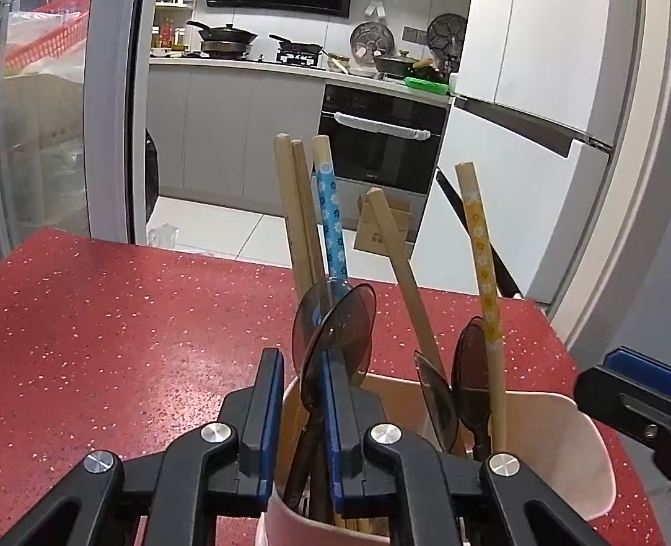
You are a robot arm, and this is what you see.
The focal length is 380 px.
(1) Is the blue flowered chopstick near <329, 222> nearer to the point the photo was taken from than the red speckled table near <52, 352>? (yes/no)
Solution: Yes.
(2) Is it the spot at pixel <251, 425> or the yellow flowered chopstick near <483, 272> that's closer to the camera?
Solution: The spot at pixel <251, 425>.
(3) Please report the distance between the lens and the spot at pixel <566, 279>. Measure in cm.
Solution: 52.2 centimeters.
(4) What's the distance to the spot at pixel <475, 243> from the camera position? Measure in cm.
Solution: 15.2 centimeters.
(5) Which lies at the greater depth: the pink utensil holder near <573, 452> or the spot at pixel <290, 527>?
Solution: The pink utensil holder near <573, 452>.
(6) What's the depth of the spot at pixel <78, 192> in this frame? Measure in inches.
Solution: 23.3 inches.
